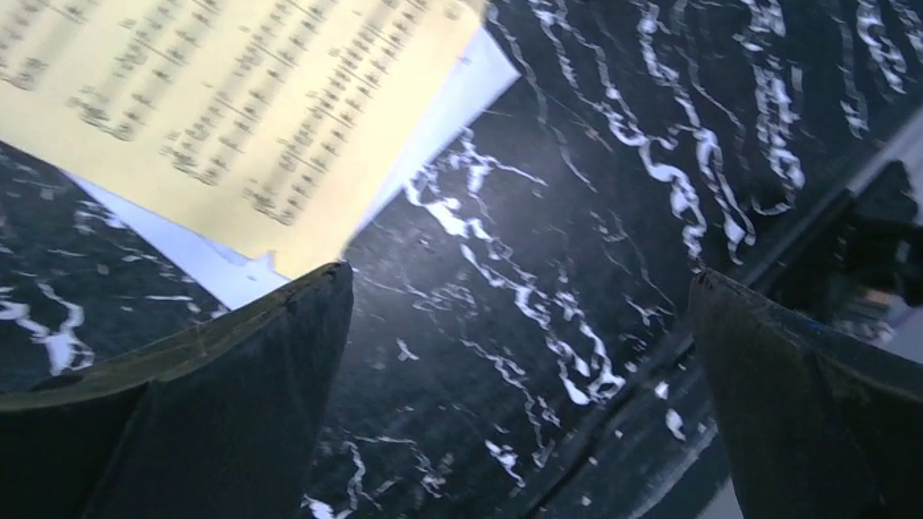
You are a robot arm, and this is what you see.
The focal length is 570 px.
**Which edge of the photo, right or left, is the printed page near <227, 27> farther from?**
right

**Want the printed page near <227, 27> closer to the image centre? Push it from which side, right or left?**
left

